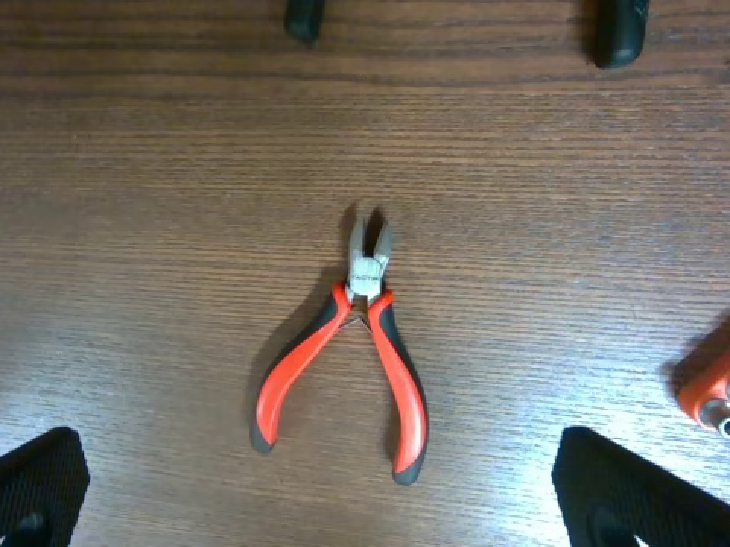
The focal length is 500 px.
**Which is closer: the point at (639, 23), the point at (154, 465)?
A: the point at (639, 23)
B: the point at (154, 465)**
A: the point at (639, 23)

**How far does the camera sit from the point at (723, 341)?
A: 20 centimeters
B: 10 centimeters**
A: 20 centimeters

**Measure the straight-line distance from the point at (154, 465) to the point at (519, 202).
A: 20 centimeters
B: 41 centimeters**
A: 20 centimeters

